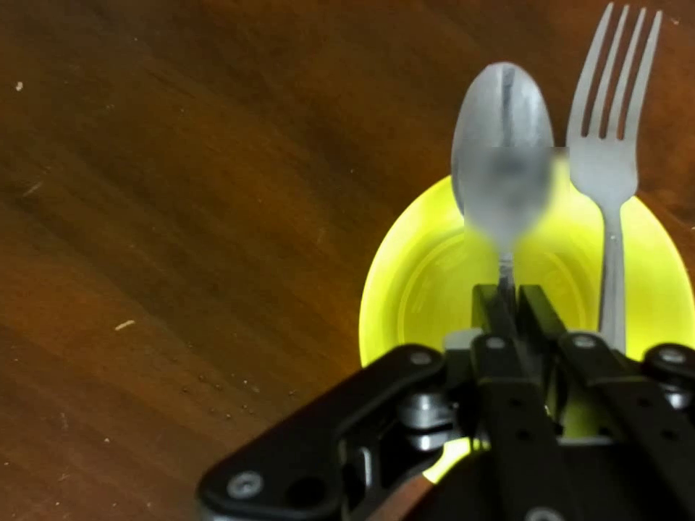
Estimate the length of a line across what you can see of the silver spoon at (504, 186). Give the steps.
Actual span ≈ 3.0 cm
Opposite edges: (452, 183), (549, 190)
Apparent span = sqrt((549 - 452)^2 + (190 - 183)^2) = 97 px
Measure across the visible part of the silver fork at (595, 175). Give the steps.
Actual span ≈ 2.5 cm
Opposite edges: (570, 172), (637, 180)
Apparent span = sqrt((637 - 570)^2 + (180 - 172)^2) = 67 px
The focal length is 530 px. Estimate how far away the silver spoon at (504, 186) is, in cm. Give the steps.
Depth = focal length * actual span / apparent span = 530 * 3.0 / 97 = 16.4 cm
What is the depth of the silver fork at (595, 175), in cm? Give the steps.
Depth = focal length * actual span / apparent span = 530 * 2.5 / 67 = 19.8 cm
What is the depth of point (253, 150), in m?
0.214
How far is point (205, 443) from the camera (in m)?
0.202
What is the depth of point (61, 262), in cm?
19.9
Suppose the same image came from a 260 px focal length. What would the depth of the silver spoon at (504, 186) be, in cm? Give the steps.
Depth = focal length * actual span / apparent span = 260 * 3.0 / 97 = 8.0 cm
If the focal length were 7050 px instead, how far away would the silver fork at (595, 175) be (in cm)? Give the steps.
Depth = focal length * actual span / apparent span = 7050 * 2.5 / 67 = 263.1 cm
